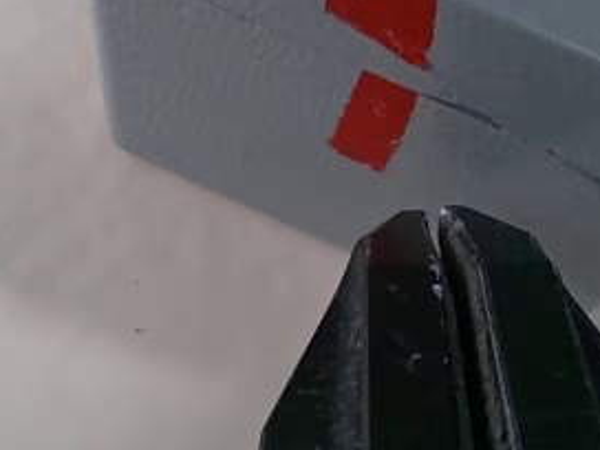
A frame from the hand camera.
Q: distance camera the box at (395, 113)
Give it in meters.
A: approximately 0.099 meters
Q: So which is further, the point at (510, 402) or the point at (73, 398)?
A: the point at (73, 398)
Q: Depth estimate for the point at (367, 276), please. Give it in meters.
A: approximately 0.083 meters
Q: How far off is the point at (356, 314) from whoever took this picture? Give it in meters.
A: approximately 0.079 meters
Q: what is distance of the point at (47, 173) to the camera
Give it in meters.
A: approximately 0.131 meters
